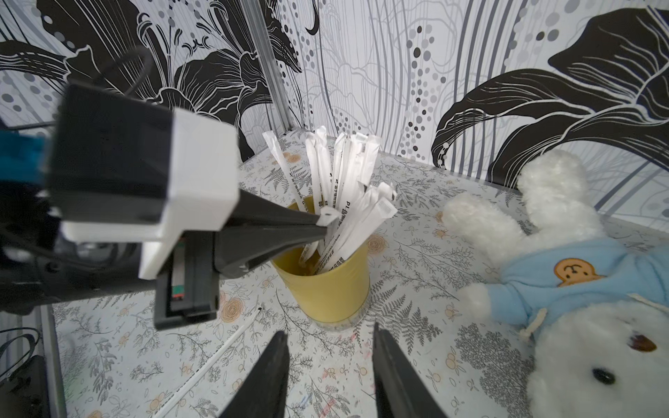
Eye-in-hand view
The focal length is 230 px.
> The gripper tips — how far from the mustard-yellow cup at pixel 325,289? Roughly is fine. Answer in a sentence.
The mustard-yellow cup at pixel 325,289 is located 15 centimetres from the end effector's fingertips.
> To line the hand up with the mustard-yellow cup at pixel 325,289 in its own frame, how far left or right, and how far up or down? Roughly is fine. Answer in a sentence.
In gripper coordinates, pointing the fingers straight at the mustard-yellow cup at pixel 325,289 calls for a shift of 1 centimetre left and 9 centimetres down.
